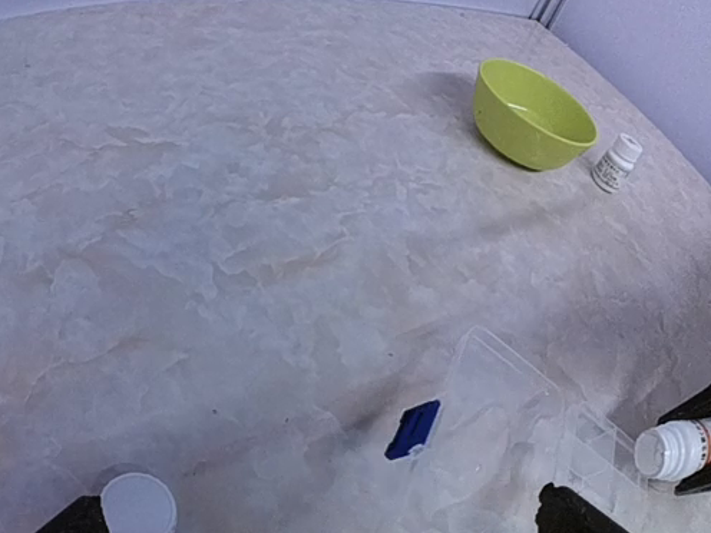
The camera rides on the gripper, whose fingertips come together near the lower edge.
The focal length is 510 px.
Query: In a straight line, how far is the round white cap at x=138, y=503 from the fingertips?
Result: 10.0cm
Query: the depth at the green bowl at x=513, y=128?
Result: 34.2cm
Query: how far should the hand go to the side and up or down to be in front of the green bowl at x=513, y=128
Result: 14.4cm right and 3.4cm up
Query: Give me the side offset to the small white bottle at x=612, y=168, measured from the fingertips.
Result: 26.3cm right
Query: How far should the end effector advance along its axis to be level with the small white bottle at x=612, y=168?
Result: 32.9cm
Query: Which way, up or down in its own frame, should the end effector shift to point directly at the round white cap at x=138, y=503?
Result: down
